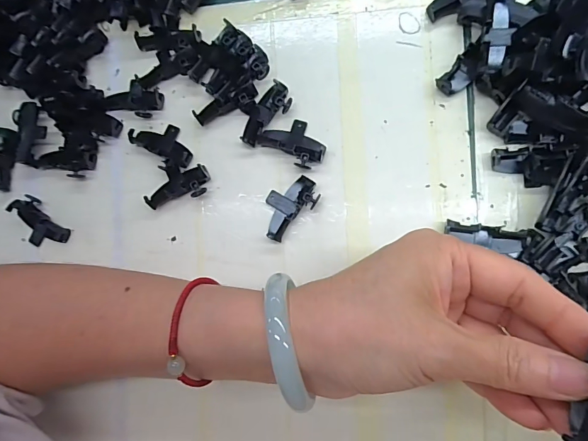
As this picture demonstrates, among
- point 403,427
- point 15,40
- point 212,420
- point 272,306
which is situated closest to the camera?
point 272,306

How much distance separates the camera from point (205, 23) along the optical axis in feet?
0.870

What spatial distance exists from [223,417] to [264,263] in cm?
9.6

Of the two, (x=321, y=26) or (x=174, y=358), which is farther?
(x=321, y=26)

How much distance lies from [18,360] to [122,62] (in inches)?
7.56

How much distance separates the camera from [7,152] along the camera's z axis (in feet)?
0.879

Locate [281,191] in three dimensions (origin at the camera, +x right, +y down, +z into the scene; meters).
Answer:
(-0.008, -0.018, 0.246)

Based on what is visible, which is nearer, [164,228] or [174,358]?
[174,358]

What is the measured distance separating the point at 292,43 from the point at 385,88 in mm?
65

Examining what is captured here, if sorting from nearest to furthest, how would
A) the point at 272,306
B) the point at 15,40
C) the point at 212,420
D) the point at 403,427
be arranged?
1. the point at 272,306
2. the point at 403,427
3. the point at 212,420
4. the point at 15,40

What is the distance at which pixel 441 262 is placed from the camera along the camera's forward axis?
0.166 meters

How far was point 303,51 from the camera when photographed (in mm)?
252

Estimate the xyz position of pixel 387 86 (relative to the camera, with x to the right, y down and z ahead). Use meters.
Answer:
(0.056, -0.081, 0.243)

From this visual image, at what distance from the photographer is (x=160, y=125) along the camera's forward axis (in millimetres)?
263

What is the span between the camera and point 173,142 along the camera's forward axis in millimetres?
257

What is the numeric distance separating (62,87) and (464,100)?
25.1 centimetres

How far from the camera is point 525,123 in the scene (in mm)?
230

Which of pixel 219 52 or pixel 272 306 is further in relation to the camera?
pixel 219 52

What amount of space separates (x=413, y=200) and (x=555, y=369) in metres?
0.112

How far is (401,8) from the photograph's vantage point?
244 mm

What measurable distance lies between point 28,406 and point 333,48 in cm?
26.1

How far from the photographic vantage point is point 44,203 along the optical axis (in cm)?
26.8

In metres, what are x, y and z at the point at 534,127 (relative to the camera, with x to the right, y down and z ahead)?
(0.135, -0.052, 0.226)
